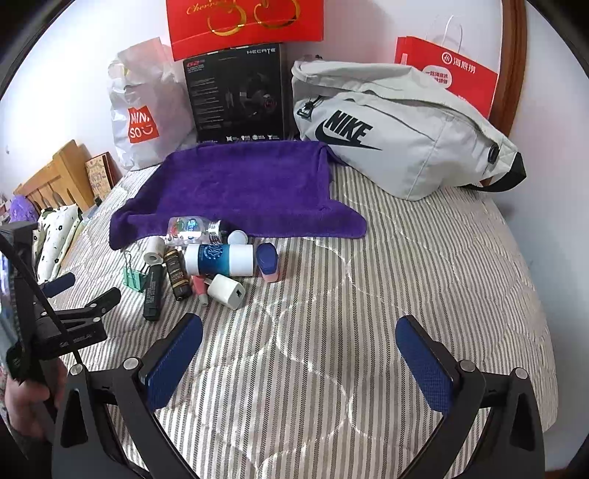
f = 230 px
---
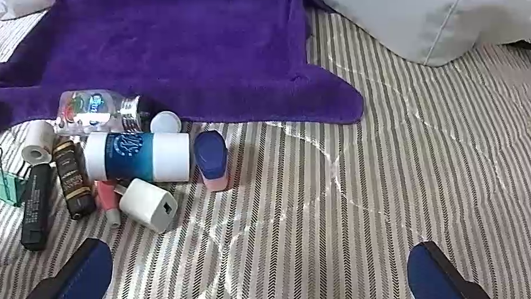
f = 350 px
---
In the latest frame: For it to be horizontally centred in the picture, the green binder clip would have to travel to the right.
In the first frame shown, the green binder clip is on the left.
